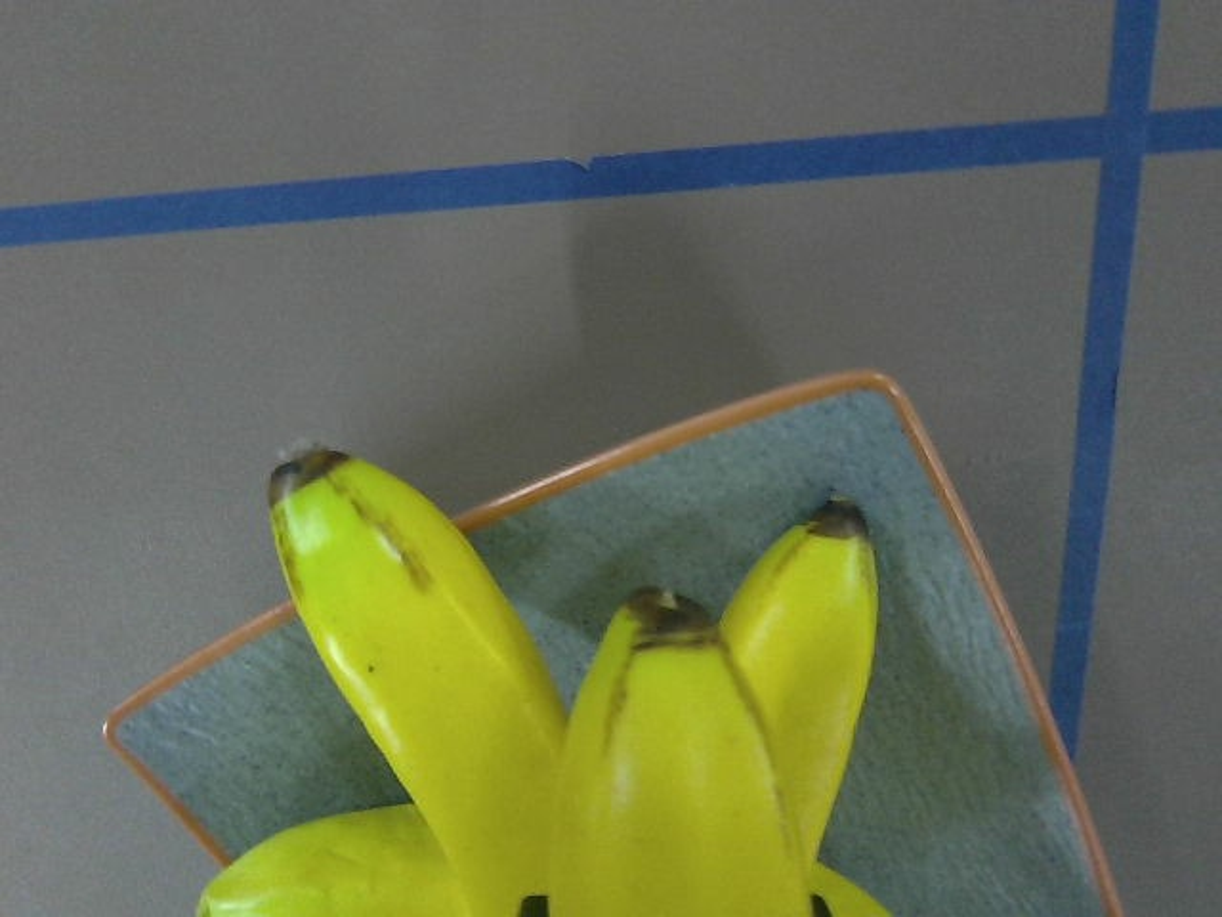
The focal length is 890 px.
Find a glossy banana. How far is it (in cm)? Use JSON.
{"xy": [422, 640], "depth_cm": 17.2}
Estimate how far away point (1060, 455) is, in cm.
24.9
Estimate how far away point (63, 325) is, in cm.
25.3
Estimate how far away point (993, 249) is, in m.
0.231
